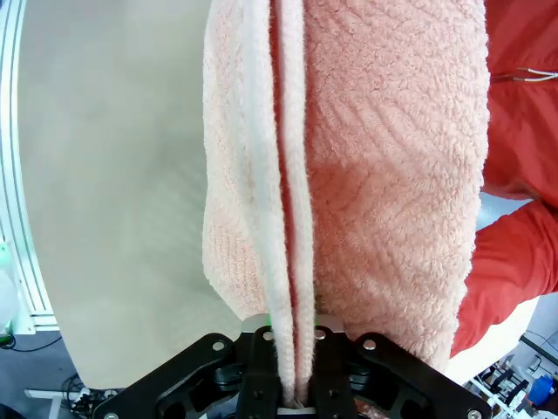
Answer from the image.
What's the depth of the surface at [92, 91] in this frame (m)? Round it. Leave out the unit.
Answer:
0.40
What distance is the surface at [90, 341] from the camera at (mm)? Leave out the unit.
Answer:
500
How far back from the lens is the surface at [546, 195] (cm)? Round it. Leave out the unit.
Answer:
30
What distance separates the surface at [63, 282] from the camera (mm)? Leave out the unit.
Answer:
455
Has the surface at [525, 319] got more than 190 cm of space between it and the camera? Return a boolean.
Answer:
false
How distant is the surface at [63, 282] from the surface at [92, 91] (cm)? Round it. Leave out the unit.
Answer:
33
